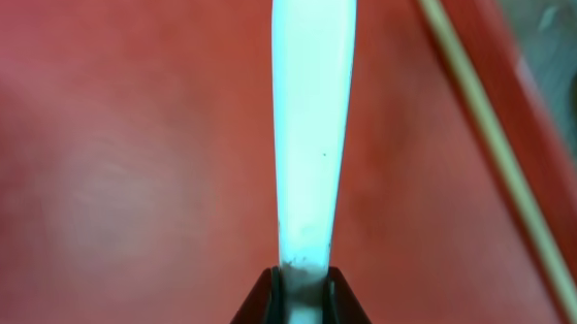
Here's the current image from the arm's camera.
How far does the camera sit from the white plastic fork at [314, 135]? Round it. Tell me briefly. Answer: Somewhere near 9 cm.
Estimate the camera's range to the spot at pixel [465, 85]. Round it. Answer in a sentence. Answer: It's roughly 14 cm from the lens.
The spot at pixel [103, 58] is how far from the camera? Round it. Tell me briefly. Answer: 16 cm.
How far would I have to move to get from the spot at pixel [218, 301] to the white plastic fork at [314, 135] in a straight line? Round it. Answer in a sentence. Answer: It's about 11 cm.
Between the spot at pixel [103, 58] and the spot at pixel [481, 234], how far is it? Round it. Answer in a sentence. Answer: My estimate is 20 cm.
